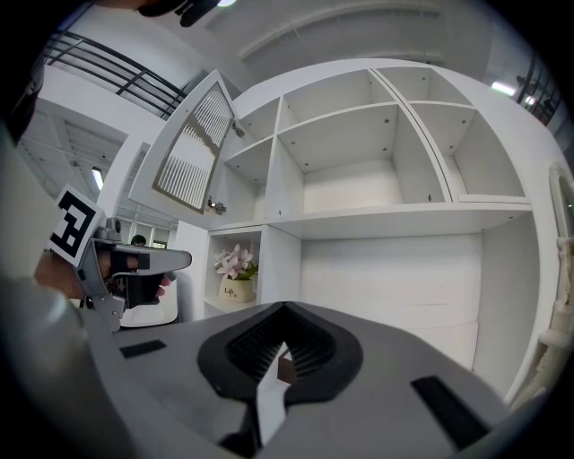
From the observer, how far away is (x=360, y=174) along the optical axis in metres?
0.47

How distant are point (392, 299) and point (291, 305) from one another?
1.437ft

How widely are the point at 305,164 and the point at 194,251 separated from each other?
110.4 centimetres

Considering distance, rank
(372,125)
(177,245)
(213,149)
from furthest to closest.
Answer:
1. (177,245)
2. (213,149)
3. (372,125)

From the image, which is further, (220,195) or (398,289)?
(220,195)

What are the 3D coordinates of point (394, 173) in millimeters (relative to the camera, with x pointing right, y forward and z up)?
(404, 407, 226)

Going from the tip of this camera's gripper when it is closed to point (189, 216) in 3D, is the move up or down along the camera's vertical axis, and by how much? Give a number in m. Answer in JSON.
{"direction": "up", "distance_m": 0.107}

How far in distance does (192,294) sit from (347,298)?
117.8cm

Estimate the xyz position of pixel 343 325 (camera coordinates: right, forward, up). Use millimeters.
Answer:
(31, 64, -51)

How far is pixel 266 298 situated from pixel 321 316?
0.902 feet

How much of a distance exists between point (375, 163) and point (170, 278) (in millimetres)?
1366

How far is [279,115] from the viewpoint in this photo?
42.4cm

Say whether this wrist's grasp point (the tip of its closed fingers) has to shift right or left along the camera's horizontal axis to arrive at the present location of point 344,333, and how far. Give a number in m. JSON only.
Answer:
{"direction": "right", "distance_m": 0.036}

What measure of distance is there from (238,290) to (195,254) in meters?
0.84

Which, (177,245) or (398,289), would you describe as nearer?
(398,289)

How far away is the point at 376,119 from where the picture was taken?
0.939 feet

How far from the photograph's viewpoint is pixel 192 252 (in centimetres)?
105.0

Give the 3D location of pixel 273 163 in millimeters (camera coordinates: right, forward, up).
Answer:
(-40, 373, 206)

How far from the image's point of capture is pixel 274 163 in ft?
1.25

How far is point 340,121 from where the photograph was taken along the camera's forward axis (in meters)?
0.32

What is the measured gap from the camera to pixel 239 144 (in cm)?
61.0

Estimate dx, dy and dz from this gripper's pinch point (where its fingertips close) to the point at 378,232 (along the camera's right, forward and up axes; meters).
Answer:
(0.266, 0.231, 0.055)

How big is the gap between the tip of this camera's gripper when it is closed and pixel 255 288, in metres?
0.43

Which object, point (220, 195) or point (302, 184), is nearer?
point (220, 195)

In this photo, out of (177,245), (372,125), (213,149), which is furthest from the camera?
(177,245)

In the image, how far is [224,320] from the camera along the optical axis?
2.70 inches

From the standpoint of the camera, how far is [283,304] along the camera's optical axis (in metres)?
0.10
